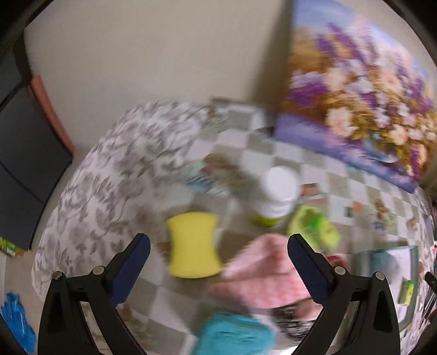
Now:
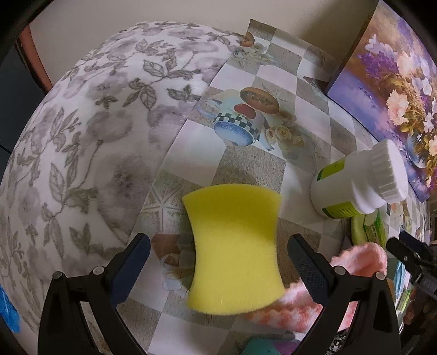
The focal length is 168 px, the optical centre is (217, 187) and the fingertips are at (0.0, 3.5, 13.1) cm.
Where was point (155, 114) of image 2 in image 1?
[156, 180]
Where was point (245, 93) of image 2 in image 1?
[206, 159]
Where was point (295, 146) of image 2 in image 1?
[239, 186]
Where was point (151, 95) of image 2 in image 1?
[152, 169]
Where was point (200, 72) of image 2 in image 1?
[180, 149]
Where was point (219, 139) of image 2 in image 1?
[189, 191]
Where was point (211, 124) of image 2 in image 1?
[185, 183]
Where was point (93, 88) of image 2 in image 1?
[117, 163]
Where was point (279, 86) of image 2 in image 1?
[230, 146]
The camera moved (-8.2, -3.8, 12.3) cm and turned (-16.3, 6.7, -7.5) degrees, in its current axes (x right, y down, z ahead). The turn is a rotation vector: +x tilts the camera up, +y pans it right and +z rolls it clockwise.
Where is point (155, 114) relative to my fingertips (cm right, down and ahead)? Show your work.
Same point in image 1: (156, 180)
Lens distortion: large, but it mostly cancels out here
With the camera's turn undone = (156, 180) rotated by (16.3, -6.7, 7.5) degrees = (133, 118)
Disparity in x = 133 − 155 = -22 px
Pixels from centre = 133 − 217 = -84 px
Depth = (focal length × move right − pixels from centre × move ahead) / disparity = (168 × (-8.2) − (-84) × 12.3) / (-22) = (-1377.6 − (-1033.2)) / (-22) = -344.4 / (-22) = 15.7 cm
Right of the camera ≈ -6.6 cm
Down from the camera ≈ -7.8 cm
From the fingertips = (right, down, depth) − fingertips = (-6.6, -7.8, 15.7) − (0.0, 3.5, 13.1) = (-6.6, -11.3, 2.6) cm
Would closing now pinch that exact spot? no
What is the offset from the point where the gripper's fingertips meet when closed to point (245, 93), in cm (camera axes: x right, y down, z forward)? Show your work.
Same point in image 1: (206, 159)
Lens distortion: large, but it mostly cancels out here
With the camera's turn undone = (206, 159) rotated by (16.3, -6.7, 7.5) degrees = (191, 102)
Disparity in x = 191 − 245 = -54 px
Pixels from centre = 191 − 217 = -26 px
Depth = (focal length × move right − pixels from centre × move ahead) / disparity = (168 × (-8.2) − (-26) × 12.3) / (-54) = (-1377.6 − (-319.8)) / (-54) = -1057.8 / (-54) = 19.6 cm
Right of the camera ≈ 3.7 cm
Down from the camera ≈ -12.5 cm
From the fingertips = (right, down, depth) − fingertips = (3.7, -12.5, 19.6) − (0.0, 3.5, 13.1) = (3.7, -16.0, 6.5) cm
Would closing now pinch that exact spot? no
